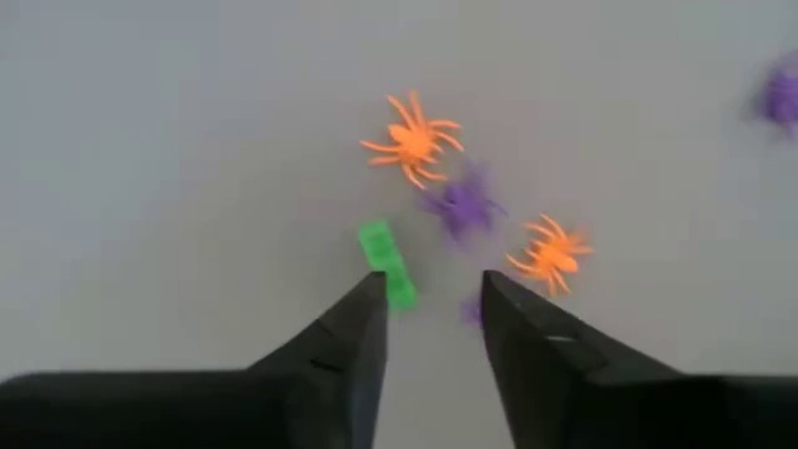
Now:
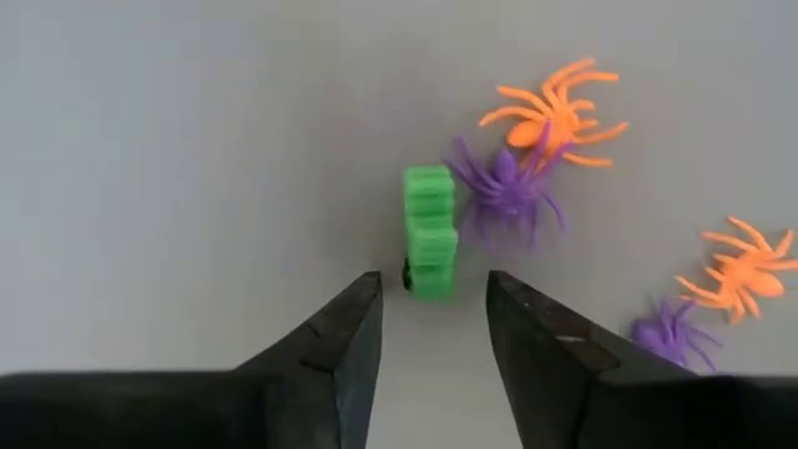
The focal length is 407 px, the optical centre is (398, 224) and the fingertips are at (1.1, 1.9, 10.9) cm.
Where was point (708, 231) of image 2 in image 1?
[528, 222]
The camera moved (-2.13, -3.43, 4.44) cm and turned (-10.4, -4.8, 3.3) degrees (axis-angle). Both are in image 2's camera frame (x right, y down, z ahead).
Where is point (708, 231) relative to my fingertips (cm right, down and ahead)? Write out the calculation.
In image 1: (528, 222)
Lens distortion: small
Corrected for the turn = (528, 222) rotated by (10.4, 4.8, -3.3) degrees = (567, 137)
Disparity in x = 567 - 708 = -141 px
Pixels from centre = 567 - 398 = 169 px
Depth = (focal length × move right - pixels from centre × move ahead) / disparity = (407 × (-2.13) - 169 × 4.44) / (-141) = (-866.91 - 750.36) / (-141) = -1617.27 / (-141) = 11.5 cm
Right of the camera = (x - centre x) × depth / focal length = (708 - 398) × 11.5 / 407 = 8.8 cm
Down from the camera = (y - centre y) × depth / focal length = (231 - 224) × 11.5 / 407 = 0.2 cm
Offset = (right, down, depth) - fingertips = (8.8, 0.2, 11.5) - (1.1, 1.9, 10.9) = (7.7, -1.7, 0.6) cm
Is that point where the fingertips would close? no
